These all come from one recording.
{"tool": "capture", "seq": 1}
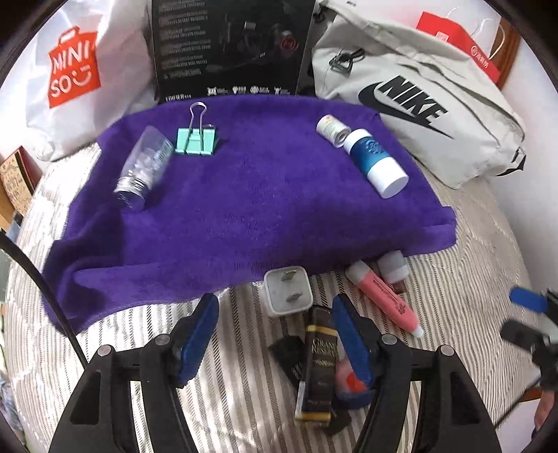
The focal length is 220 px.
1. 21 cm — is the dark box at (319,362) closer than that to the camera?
yep
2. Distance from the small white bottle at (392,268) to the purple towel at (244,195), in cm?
13.3 cm
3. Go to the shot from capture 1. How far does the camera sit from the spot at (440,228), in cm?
14.8 cm
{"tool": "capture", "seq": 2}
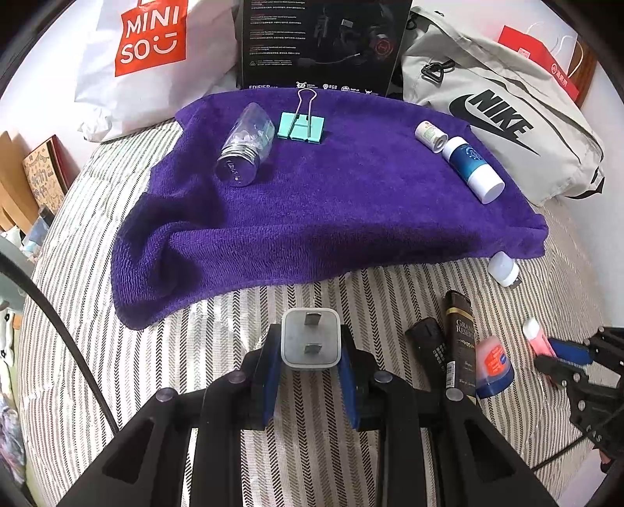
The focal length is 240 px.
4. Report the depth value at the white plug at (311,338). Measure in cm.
9.7 cm
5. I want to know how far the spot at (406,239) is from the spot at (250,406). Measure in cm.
11.1 cm
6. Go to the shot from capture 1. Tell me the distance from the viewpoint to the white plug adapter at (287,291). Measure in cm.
12.1 cm
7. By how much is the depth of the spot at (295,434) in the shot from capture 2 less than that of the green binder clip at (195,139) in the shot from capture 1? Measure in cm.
8.5 cm
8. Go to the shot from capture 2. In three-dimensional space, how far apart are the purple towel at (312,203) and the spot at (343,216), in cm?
2.4 cm
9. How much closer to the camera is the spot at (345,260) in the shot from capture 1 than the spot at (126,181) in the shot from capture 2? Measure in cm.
3.5 cm
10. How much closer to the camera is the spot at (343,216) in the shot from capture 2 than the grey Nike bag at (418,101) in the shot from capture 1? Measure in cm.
2.5 cm
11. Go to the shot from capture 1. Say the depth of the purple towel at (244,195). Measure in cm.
17.7 cm
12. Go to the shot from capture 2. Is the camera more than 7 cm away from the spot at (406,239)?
yep
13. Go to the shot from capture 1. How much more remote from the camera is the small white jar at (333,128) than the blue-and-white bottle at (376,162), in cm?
2.8 cm
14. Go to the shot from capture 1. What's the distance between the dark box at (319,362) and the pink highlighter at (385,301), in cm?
7.0 cm
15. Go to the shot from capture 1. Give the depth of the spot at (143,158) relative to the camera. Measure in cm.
15.0 cm
